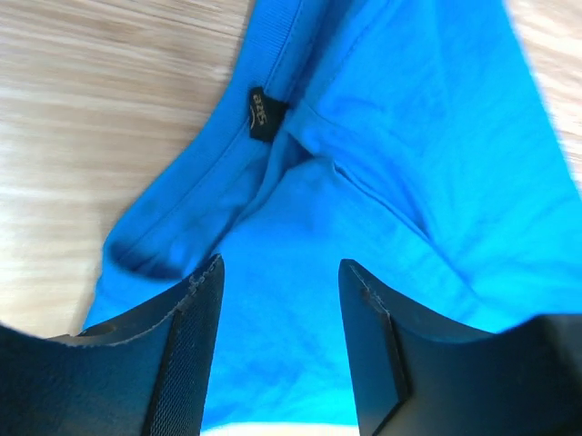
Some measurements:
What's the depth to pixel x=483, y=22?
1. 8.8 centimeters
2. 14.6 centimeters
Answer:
2.
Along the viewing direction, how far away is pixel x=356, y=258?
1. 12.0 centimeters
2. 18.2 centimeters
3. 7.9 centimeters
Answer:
2.
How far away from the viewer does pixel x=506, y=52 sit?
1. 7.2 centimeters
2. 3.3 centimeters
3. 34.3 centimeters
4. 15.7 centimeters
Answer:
4.
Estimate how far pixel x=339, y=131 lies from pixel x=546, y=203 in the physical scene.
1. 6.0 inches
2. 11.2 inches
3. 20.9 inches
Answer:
1.
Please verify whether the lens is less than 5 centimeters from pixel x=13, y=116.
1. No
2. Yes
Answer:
1.
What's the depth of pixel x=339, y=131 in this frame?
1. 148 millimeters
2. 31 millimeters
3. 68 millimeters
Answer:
1.
